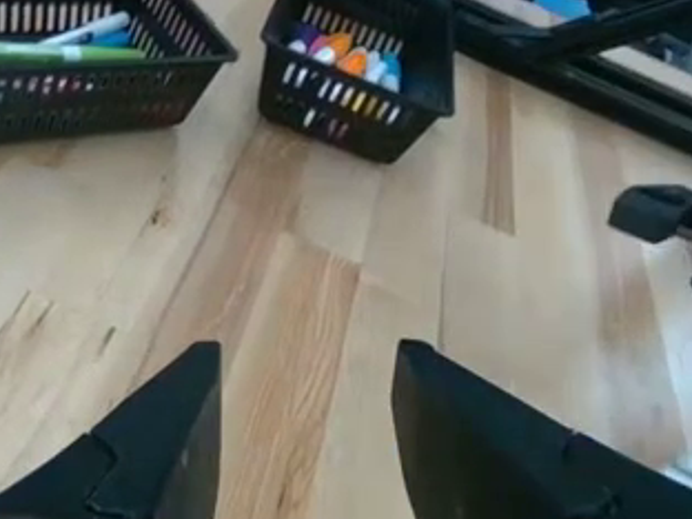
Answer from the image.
Input: whether point (635,304) is farther from the viewer than point (36,220)
A: Yes
B: No
Output: A
Input: Estimate the real-world distance between point (36,220) and point (196,207).
A: 38 millimeters
B: 78 millimeters
C: 54 millimeters
D: 26 millimeters
Output: B
Input: What is the Euclidean distance between point (311,347) and point (426,449)?
A: 223 millimeters
B: 363 millimeters
Output: A
Input: In this image, which is closer: point (655,495) or point (196,207)?
A: point (196,207)
B: point (655,495)
Output: B
Input: how far away is point (27,424) from the camera in this shot
A: 164 millimeters
B: 237 millimeters
Output: B
Input: Can you tell how far point (311,347) is from the camera?
A: 145 millimeters
B: 687 millimeters
C: 66 millimeters
D: 315 millimeters
Output: D
